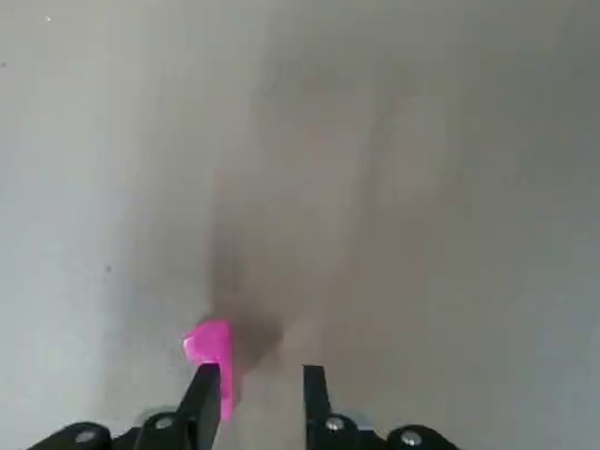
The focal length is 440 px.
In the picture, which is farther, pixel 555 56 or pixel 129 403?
pixel 129 403

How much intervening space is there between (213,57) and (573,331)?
0.555ft

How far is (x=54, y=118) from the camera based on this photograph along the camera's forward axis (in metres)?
0.17

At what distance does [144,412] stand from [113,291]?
0.05 metres

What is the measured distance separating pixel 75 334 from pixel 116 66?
0.11m

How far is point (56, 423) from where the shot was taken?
0.586ft

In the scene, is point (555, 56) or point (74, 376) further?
point (74, 376)

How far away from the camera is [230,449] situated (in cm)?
17.7

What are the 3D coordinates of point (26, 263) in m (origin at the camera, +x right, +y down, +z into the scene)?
(-0.111, 0.015, 0.171)

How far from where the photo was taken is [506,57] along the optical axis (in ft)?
0.51

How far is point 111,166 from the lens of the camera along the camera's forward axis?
0.544 ft

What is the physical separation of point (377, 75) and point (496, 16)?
4.4cm

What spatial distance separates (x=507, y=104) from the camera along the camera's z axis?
15.8cm

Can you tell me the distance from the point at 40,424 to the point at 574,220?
0.756 ft

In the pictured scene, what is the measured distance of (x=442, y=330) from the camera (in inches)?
6.59

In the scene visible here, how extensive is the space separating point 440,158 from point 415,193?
0.01m

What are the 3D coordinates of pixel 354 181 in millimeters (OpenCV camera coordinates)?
(20, -16, 163)

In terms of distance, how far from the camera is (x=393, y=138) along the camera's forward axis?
6.32 inches

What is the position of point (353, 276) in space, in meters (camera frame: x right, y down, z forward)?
(0.020, 0.020, 0.167)

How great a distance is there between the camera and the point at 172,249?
0.17m
